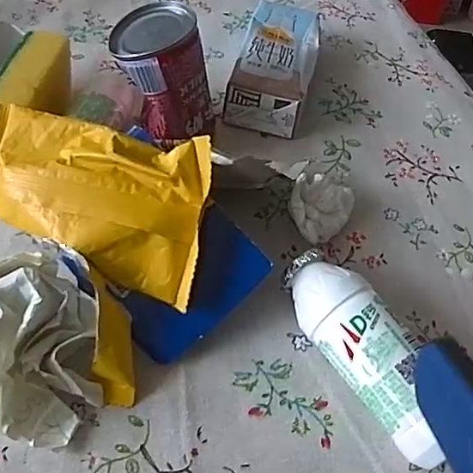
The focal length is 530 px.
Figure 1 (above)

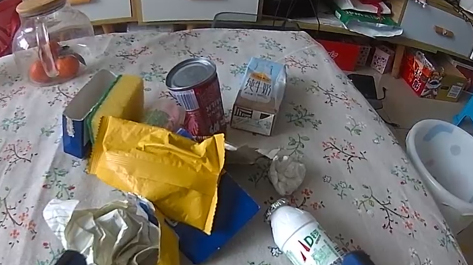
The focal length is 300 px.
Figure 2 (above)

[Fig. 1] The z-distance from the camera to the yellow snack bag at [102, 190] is twenty-three centimetres.
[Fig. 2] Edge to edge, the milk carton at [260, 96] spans five centimetres.
